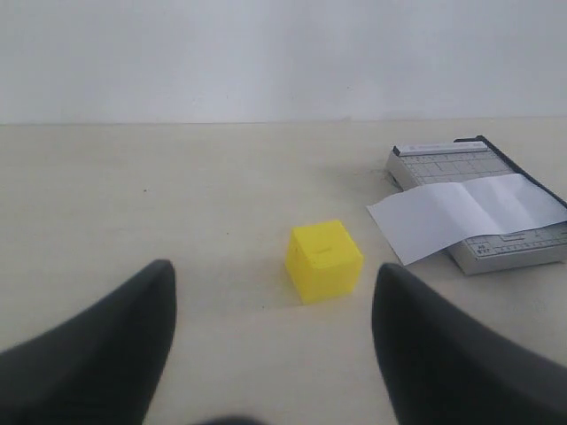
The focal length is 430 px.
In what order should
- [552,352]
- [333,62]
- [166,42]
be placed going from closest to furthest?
1. [552,352]
2. [166,42]
3. [333,62]

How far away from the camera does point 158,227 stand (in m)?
0.534

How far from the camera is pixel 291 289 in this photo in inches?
19.21

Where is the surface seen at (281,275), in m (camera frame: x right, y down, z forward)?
(0.005, 0.097, 0.501)

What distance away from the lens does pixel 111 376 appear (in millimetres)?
75

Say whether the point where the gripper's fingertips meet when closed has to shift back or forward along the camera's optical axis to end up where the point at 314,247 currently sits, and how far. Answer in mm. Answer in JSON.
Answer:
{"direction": "forward", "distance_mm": 333}

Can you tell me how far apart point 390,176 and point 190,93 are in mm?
342

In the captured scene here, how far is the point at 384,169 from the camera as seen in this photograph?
27.12 inches

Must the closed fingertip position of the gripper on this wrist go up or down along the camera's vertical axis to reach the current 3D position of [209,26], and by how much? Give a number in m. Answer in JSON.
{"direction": "up", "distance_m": 0.268}

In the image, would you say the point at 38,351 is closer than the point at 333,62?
Yes

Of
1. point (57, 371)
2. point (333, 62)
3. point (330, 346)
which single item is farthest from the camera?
point (333, 62)

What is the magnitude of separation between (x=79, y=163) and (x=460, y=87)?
66.6 cm

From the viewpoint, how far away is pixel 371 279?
0.515m

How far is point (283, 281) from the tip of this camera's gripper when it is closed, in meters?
0.381

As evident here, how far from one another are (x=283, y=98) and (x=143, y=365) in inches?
26.11

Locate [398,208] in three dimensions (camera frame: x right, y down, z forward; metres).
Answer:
(0.168, 0.021, 0.593)

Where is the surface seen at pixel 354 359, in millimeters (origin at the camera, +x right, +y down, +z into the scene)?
(78, 168, 433)

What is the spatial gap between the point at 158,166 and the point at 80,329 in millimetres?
565

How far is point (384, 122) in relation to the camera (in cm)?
80.3

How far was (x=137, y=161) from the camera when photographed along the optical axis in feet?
2.046

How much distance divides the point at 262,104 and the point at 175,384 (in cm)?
46.8

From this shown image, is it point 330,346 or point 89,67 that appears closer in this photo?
point 330,346

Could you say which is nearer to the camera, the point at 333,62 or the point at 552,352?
the point at 552,352

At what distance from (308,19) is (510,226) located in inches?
15.99

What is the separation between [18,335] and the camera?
0.409m

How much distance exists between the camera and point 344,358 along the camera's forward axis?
0.433m

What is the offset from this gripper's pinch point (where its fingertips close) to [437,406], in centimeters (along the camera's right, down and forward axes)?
(3.0, 1.2, -4.1)
